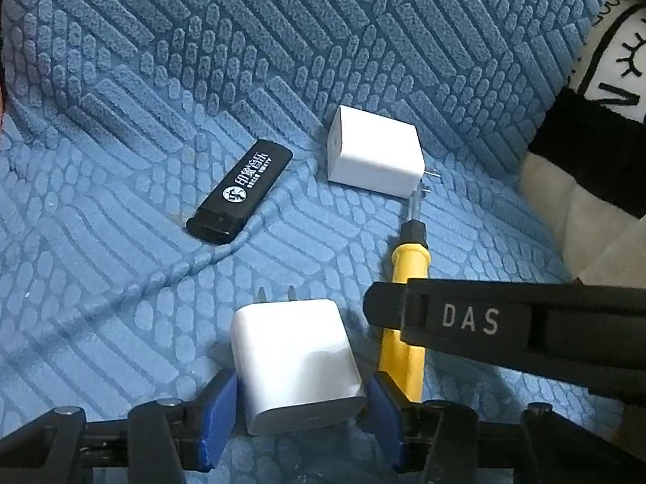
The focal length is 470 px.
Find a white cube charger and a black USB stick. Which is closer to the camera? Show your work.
White cube charger: at (296, 367), depth ≈ 16.5 cm
Black USB stick: at (224, 213), depth ≈ 23.4 cm
Compare the depths: 16.5 < 23.4
Answer: white cube charger
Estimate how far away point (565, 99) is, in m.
0.301
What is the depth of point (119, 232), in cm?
21.9
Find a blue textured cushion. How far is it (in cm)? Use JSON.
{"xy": [175, 25], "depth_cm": 22.8}
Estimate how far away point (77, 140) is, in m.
0.247
